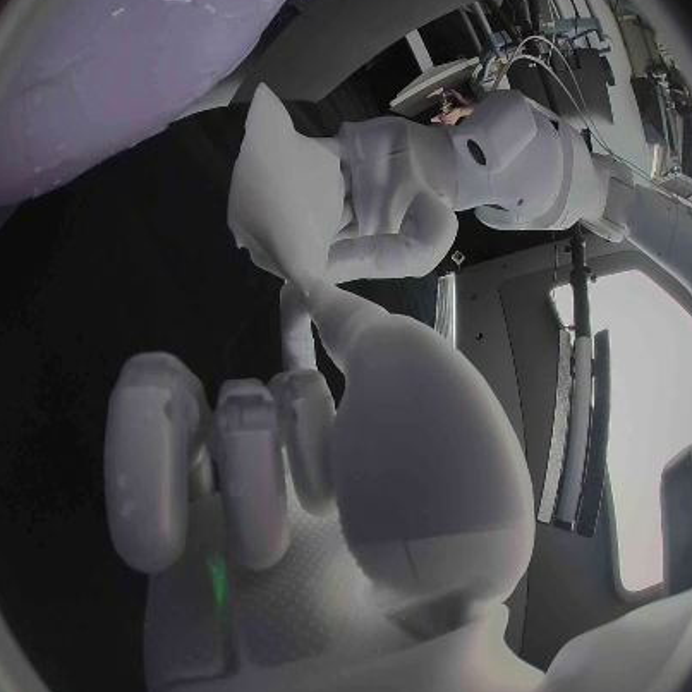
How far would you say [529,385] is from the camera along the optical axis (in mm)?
1284

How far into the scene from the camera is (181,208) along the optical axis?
483 mm

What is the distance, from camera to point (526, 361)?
1.415 meters

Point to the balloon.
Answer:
(93, 50)

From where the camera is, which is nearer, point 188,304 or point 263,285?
point 188,304

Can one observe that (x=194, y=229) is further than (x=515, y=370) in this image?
No

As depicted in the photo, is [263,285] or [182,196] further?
[263,285]

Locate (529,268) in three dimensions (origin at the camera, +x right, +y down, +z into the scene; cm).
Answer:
(195.5, -67.8, 196.4)

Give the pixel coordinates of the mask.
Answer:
[268,188]

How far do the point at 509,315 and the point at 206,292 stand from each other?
2.233m

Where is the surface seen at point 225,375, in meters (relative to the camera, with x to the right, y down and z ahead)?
(-0.314, 0.059, 0.553)

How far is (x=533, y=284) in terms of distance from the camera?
1811mm

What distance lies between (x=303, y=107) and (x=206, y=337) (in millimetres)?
1086

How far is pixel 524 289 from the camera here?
184.9cm

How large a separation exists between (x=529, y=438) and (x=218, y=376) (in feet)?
5.160

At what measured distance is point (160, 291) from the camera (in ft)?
1.430

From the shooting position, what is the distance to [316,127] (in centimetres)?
103.5

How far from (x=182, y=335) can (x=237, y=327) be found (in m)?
0.158

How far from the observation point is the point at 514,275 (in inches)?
80.72
